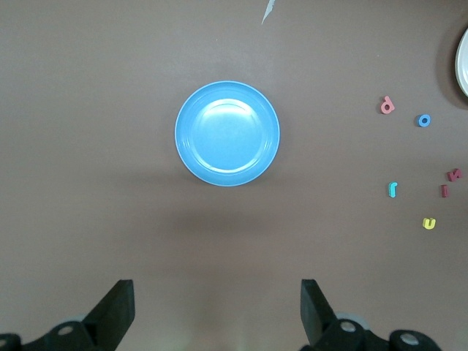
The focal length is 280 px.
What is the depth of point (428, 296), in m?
0.669
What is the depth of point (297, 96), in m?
0.549
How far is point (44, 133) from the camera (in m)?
0.528
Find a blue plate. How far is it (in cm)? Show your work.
Location: (227, 124)
Edges: (227, 81), (227, 186)
Size in the image = 186 - 81 = 105 px
Real size ≈ 19.6 cm
Depth = focal length · real size / size in the image = 280 · 19.6 / 105 = 52.3 cm
